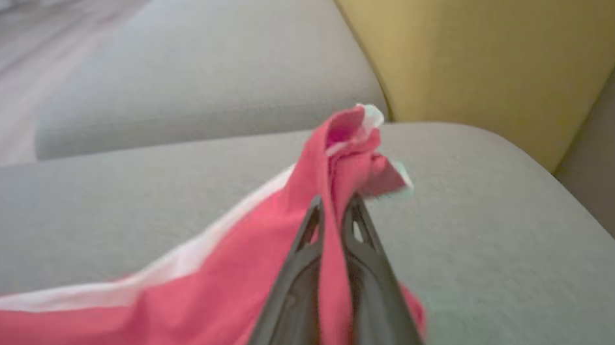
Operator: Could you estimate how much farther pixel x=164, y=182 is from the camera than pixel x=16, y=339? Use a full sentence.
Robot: From the camera, pixel x=164, y=182 is more distant than pixel x=16, y=339 by 14.5 cm.
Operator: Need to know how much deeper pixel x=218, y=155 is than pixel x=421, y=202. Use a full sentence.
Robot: Relative to pixel x=421, y=202, pixel x=218, y=155 is further back by 6.5 cm.
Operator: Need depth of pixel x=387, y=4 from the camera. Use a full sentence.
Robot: Pixel x=387, y=4 is at a depth of 53.1 cm.
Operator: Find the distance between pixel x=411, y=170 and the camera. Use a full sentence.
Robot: The camera is separated from pixel x=411, y=170 by 29.7 cm.
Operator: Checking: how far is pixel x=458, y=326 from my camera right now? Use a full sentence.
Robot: Along the camera's viewing axis, pixel x=458, y=326 is 18.4 cm out.
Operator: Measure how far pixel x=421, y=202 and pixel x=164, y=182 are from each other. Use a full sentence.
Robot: The distance from pixel x=421, y=202 to pixel x=164, y=182 is 22.7 cm.
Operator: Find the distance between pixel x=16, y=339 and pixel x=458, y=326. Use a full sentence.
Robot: Pixel x=458, y=326 lies at a distance from pixel x=16, y=339 of about 23.0 cm.
